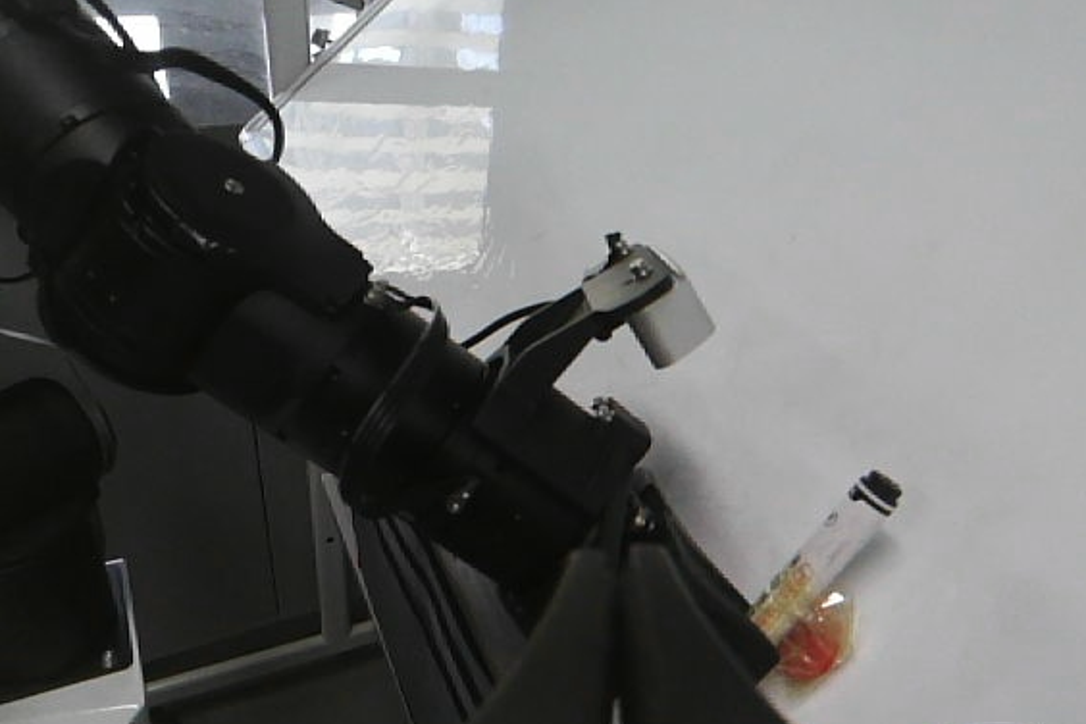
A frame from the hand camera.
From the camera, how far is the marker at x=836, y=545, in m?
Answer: I'd estimate 0.34 metres.
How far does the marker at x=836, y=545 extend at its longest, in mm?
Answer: Maybe 71 millimetres.
